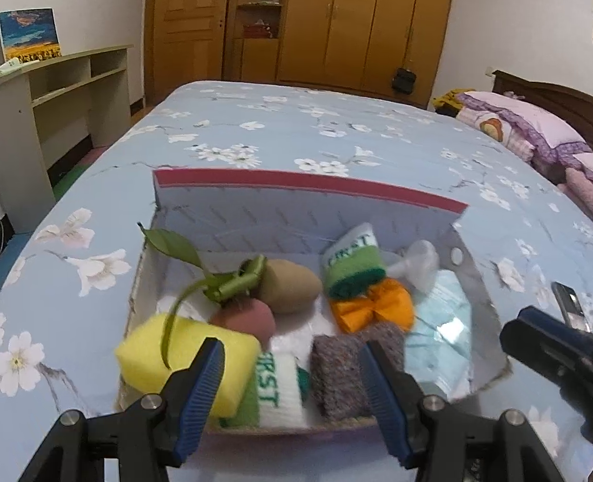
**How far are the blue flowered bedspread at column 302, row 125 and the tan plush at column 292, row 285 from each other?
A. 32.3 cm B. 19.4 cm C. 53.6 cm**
C

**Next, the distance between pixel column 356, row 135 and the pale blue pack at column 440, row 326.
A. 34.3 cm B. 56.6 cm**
B

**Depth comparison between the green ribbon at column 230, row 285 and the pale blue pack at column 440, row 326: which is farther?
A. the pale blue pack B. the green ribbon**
A

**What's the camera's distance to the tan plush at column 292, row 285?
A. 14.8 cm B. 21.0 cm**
B

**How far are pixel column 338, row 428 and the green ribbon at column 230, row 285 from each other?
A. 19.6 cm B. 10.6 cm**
B

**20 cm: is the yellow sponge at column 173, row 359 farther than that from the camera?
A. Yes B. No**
B

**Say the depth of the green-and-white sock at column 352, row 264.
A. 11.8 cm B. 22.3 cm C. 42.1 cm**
B

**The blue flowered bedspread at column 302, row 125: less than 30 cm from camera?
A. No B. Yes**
A

